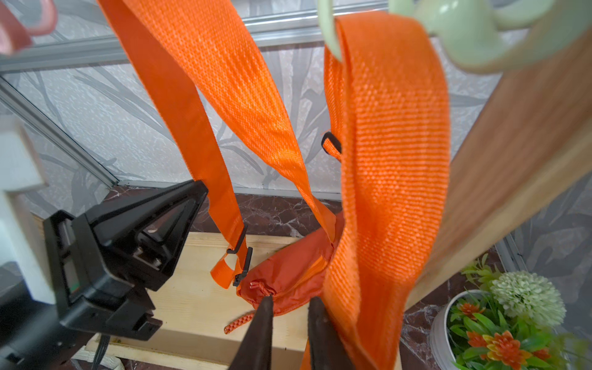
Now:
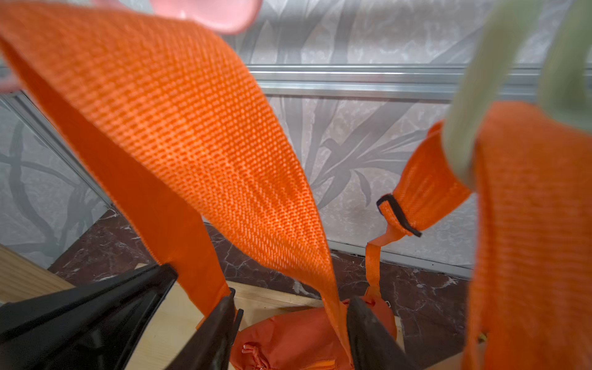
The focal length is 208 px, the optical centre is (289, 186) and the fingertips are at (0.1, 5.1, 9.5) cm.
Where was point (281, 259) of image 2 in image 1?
[258, 140]
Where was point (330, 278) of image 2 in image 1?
[298, 163]
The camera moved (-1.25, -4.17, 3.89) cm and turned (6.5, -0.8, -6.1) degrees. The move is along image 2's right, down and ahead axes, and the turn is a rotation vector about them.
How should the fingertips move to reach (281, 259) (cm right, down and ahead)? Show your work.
Same point in image 1: (258, 140)
Lens distortion: small, but non-square pixels can throw off triangulation
Estimated depth ≈ 9.7 cm
Right of the camera ≈ -0.4 cm
Down from the camera ≈ 3.2 cm
Offset = (right, down, depth) − fingertips = (-0.4, 3.2, 9.7) − (0.1, 5.1, 9.5) = (-0.5, -1.9, 0.2) cm
Would the fingertips close on that exact spot? maybe
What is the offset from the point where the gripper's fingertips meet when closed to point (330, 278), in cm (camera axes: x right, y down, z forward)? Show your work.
Same point in image 1: (298, 163)
Lens distortion: small, but non-square pixels can throw off triangulation
Estimated depth ≈ 10.0 cm
Right of the camera ≈ 2.0 cm
Down from the camera ≈ 4.1 cm
Offset = (right, down, depth) − fingertips = (2.0, 4.1, 10.0) − (0.1, 5.1, 9.5) = (1.9, -1.0, 0.5) cm
Would the fingertips close on that exact spot? maybe
